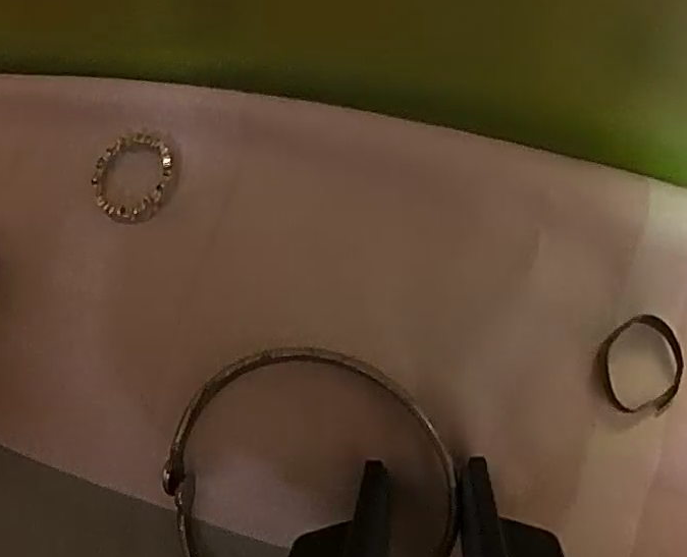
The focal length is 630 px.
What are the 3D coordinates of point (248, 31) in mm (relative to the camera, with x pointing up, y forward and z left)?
(52, 125, 21)

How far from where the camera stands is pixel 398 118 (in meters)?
0.144

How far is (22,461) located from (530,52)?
0.140m

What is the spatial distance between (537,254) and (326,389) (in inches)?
2.12

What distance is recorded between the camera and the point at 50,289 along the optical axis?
0.141 metres

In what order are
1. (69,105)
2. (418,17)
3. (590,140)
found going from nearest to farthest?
(418,17) < (590,140) < (69,105)

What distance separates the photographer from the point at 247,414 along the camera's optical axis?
128 mm

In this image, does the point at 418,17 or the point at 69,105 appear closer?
the point at 418,17

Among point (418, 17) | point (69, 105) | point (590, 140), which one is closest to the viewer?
point (418, 17)

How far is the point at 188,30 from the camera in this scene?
0.419 ft

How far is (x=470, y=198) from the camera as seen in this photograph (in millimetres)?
137

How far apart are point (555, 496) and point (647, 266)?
2.18 inches

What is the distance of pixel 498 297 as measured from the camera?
13.0cm

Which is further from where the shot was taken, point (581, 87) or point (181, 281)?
point (181, 281)

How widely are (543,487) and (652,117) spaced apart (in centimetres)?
8.0

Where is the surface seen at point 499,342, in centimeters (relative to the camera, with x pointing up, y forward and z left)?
(-1.3, 12.7, -3.2)

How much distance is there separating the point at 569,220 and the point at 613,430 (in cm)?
4.7

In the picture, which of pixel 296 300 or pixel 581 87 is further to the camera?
pixel 296 300

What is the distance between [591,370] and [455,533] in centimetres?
4.4

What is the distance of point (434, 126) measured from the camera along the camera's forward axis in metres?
0.142

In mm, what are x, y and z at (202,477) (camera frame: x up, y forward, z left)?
(-41, 124, 30)

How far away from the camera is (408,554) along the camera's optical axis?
116mm

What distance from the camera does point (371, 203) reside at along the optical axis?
13.9 centimetres
